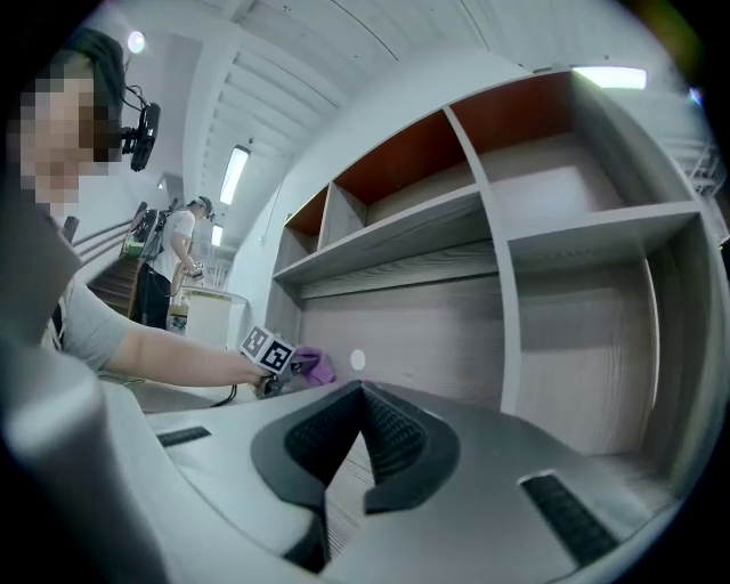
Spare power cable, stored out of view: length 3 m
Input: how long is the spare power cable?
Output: The spare power cable is 3 m long.
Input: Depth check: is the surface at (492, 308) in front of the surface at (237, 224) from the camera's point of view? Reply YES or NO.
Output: YES
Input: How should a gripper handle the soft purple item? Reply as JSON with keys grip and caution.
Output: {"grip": "pinch a loose fold gently", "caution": "keep clear of the person's hand"}
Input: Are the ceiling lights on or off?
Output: switched on
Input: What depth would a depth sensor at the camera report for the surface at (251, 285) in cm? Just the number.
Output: 138.2
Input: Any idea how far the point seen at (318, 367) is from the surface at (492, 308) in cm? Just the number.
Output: 40.3
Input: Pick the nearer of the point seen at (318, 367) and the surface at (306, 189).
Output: point seen at (318, 367)
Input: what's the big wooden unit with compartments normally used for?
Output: storing or displaying things
